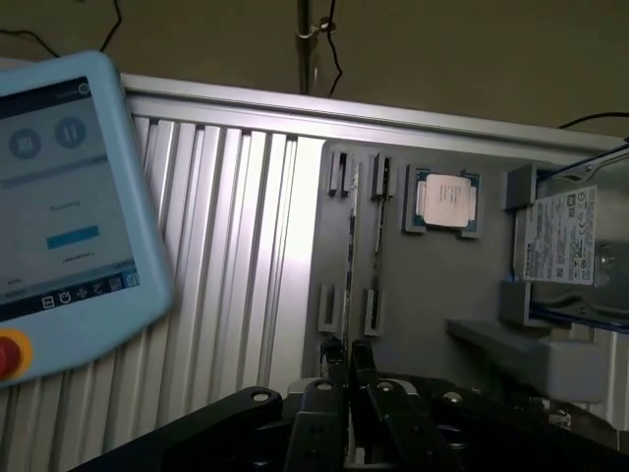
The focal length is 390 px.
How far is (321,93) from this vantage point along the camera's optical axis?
3.879 feet

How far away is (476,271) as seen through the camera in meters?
0.325

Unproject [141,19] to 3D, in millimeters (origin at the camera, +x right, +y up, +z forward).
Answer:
(-530, 679, 1174)

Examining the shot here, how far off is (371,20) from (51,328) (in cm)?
126.0

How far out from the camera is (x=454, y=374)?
1.041 ft

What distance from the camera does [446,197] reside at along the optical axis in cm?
31.6

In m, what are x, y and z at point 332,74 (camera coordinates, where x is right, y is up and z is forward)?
(0.058, 0.513, 1.189)

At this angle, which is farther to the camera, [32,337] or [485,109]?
[485,109]

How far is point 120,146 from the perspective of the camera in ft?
0.936

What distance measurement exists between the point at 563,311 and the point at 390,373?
13.4cm

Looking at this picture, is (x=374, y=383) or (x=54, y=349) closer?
(x=374, y=383)

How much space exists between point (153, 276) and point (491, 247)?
0.273m

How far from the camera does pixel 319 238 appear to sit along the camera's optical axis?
1.065 feet

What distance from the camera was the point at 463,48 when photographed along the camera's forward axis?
1219mm

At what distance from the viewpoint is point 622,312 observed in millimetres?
206

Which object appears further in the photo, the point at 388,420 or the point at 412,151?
the point at 412,151

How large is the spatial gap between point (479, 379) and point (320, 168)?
8.66 inches

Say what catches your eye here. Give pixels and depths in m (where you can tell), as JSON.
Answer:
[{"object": "boxy drive", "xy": [570, 237], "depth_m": 0.253}, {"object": "silver-topped processor", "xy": [447, 202], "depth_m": 0.315}, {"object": "grey fixture", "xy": [423, 296], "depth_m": 0.322}, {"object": "ram", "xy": [351, 247]}, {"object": "pale blue pendant", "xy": [59, 197], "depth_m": 0.288}]
